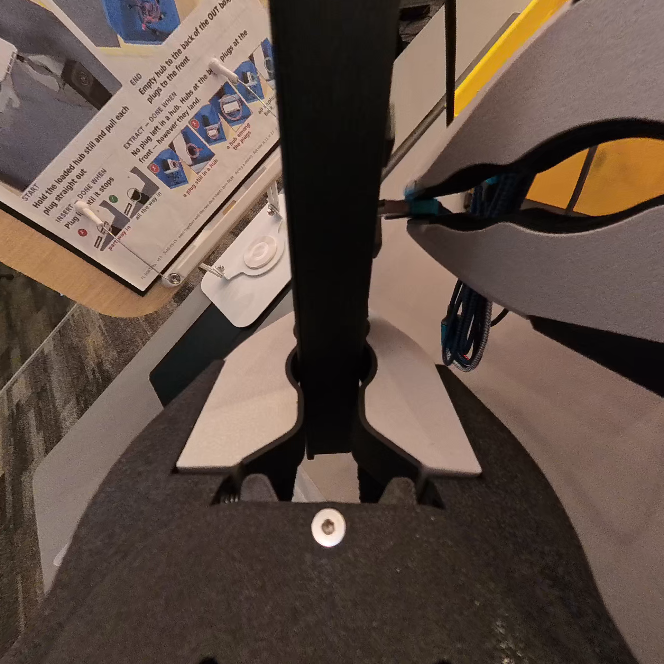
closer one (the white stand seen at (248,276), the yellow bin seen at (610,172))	The yellow bin
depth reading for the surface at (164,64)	24.1 cm
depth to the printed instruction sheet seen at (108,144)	24.2 cm
